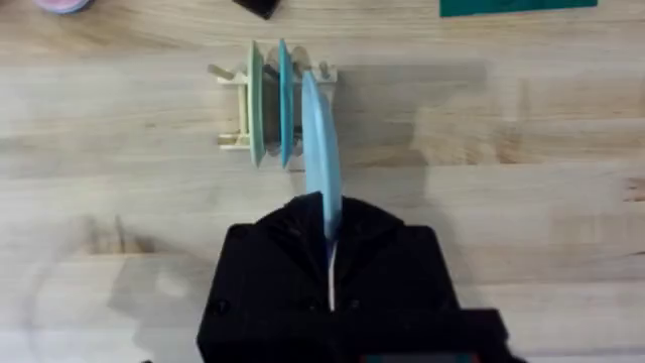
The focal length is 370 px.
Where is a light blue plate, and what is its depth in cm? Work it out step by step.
Location: (285, 58)
Endpoints: (285, 43), (287, 161)
Size in pixels = √((287 − 285)² + (161 − 43)²) = 118 px
Real size ≈ 9.8 cm
Depth = focal length × real size / size in pixels = 370 × 9.8 / 118 = 30.7 cm
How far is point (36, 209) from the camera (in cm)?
42.5
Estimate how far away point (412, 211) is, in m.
0.411
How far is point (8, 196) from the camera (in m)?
0.424
